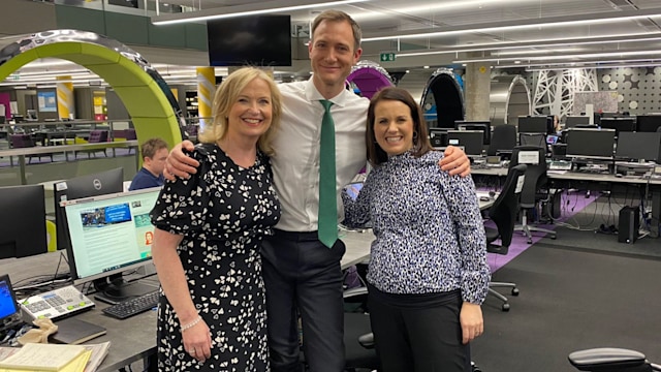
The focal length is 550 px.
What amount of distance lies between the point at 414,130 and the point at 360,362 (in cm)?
105

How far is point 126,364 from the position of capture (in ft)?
6.34

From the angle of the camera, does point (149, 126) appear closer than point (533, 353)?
No

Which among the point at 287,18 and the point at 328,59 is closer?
the point at 328,59

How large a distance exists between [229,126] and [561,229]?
22.1ft

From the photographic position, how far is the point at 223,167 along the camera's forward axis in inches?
71.4

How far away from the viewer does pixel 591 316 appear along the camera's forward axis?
4.46m

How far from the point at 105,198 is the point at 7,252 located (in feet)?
2.19

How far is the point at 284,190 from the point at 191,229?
1.41 ft

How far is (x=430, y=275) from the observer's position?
1.93 meters

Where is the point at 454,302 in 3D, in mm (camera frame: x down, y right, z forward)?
(414, 444, 1955)

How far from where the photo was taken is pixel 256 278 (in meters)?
1.94

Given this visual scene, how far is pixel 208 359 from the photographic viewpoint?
185 cm

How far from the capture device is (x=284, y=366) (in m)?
2.05

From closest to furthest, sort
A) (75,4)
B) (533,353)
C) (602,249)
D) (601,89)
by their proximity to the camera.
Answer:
1. (533,353)
2. (602,249)
3. (75,4)
4. (601,89)

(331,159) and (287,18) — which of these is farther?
(287,18)

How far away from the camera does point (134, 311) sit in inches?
92.2

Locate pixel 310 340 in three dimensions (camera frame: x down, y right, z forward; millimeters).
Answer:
(574, -75, 2039)

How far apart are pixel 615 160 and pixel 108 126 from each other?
1239 cm

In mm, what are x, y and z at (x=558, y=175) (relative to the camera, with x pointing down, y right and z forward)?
(-144, 3021, 7277)

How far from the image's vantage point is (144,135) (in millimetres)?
4957

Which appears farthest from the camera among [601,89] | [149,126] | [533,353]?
[601,89]

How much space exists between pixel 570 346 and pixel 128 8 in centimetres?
1152
